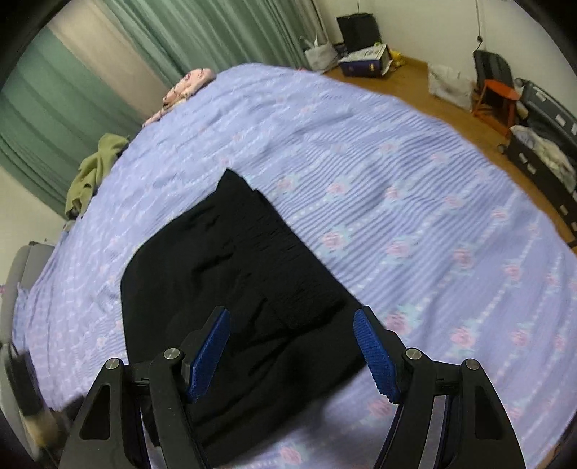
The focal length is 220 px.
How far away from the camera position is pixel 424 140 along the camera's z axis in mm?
231

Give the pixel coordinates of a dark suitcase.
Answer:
(541, 144)

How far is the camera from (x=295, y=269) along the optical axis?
0.650 feet

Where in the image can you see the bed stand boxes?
[364, 58]

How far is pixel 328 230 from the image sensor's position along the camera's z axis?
218 mm

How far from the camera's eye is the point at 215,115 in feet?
1.541

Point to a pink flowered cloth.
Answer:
(188,86)

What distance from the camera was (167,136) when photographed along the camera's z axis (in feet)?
1.825

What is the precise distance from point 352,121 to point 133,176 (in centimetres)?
60.6

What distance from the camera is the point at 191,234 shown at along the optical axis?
26.2 centimetres

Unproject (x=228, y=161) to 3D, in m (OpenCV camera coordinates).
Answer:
(-0.101, -0.141, 0.331)

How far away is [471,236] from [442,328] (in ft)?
0.310

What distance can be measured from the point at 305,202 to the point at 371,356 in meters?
0.187

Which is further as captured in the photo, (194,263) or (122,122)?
(122,122)

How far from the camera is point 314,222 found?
228 millimetres

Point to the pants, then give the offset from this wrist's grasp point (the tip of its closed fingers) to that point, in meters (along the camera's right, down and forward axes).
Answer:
[230, 288], offset (-0.060, 0.003, 0.080)

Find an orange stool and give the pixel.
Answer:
(494,97)

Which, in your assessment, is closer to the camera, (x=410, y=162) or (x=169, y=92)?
(x=410, y=162)

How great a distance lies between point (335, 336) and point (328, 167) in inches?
7.54

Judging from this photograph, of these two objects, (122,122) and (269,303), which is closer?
(269,303)

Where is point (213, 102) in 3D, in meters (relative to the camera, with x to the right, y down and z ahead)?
(-0.243, -0.456, 0.558)

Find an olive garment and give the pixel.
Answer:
[94,173]

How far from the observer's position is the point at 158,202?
35.5 centimetres
